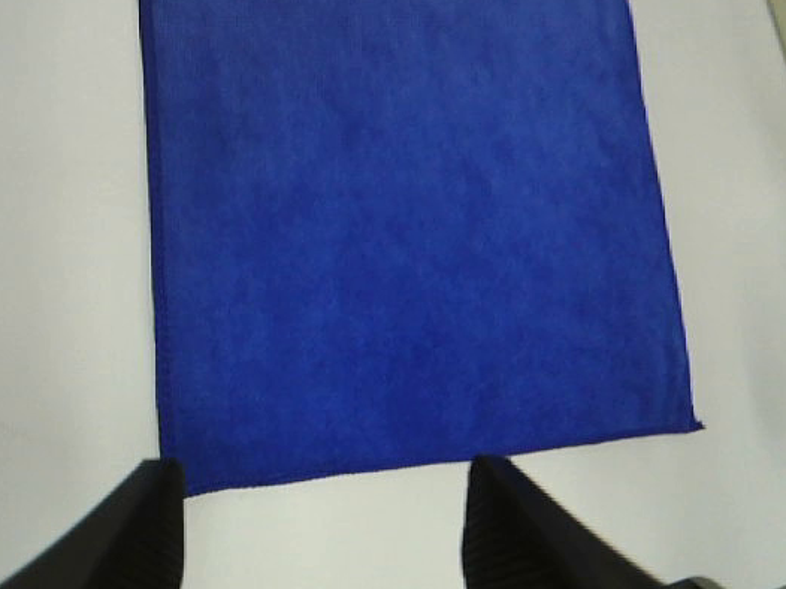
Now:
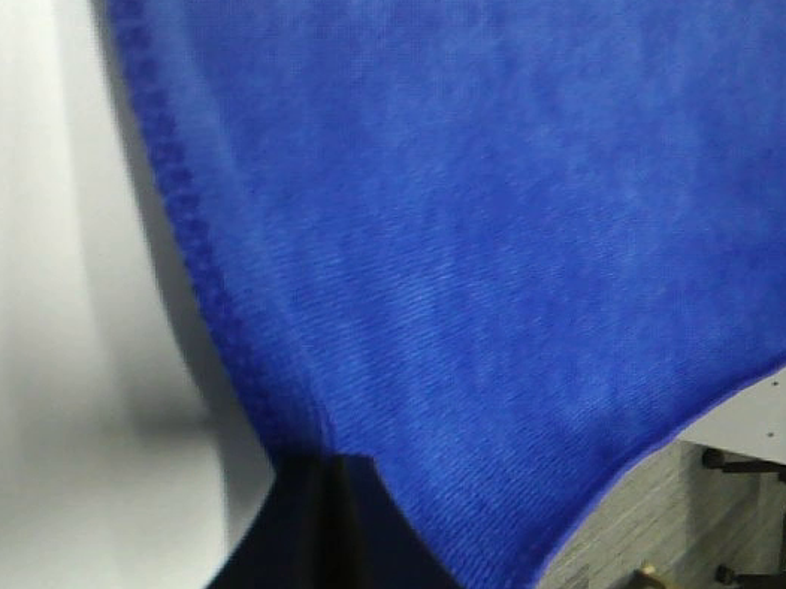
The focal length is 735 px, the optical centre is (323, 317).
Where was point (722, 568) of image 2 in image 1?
out of view
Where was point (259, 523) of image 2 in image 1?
on the gripper
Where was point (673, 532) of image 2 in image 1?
out of view
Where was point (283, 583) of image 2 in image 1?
on the gripper
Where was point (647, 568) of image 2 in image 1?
out of view
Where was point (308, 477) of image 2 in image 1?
on the gripper
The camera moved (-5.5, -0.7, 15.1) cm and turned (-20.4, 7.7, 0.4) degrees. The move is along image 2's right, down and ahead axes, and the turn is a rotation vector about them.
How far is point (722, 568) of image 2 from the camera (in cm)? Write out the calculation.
In image 1: out of view, so can't triangulate
Depth by eye ≈ 205.8 cm
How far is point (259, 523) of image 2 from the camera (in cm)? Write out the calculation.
In image 1: it moves with the camera, so can't triangulate
Depth by eye ≈ 9.4 cm
